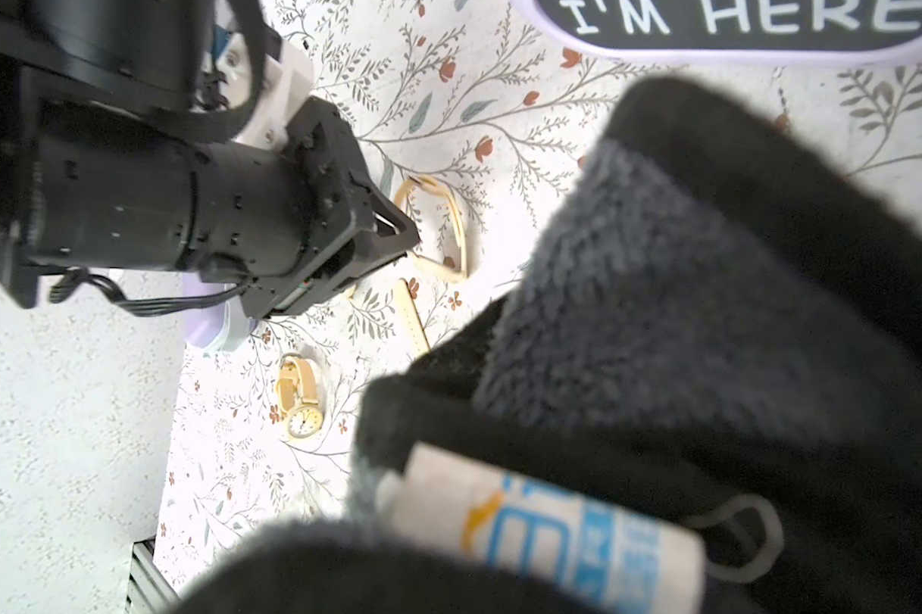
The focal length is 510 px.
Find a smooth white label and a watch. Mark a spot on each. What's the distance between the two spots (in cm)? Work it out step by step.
Smooth white label: at (622, 560), depth ≈ 5.8 cm
Watch: at (299, 402), depth ≈ 43.9 cm
Difference across the image ≈ 16.2 cm
Depth difference = 43.9 - 5.8 = 38.1 cm
Straight-line distance = sqrt(difference across the image^2 + depth difference^2) = sqrt(16.2^2 + 38.1^2) = 41.4 cm
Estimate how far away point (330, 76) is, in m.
0.465
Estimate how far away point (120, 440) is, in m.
0.676
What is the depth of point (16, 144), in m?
0.152
